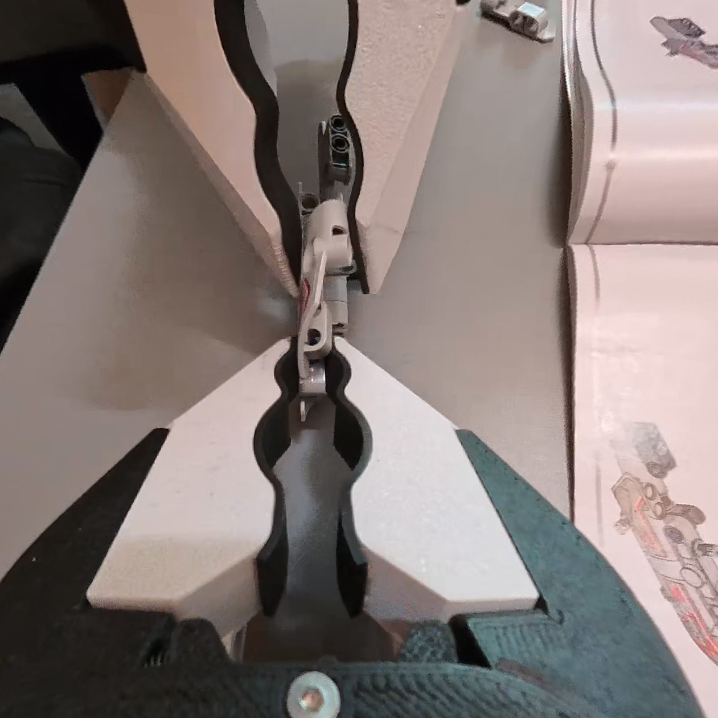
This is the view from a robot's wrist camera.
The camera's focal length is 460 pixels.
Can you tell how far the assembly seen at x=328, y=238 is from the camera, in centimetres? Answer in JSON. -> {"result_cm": 11.5}
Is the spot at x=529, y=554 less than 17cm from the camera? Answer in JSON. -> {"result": true}
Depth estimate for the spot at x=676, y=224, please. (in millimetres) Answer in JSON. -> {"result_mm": 165}
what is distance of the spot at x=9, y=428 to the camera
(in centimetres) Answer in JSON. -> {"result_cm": 16.7}
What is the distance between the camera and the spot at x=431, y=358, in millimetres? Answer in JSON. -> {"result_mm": 164}
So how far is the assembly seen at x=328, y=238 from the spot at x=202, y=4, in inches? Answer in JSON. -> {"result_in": 2.0}
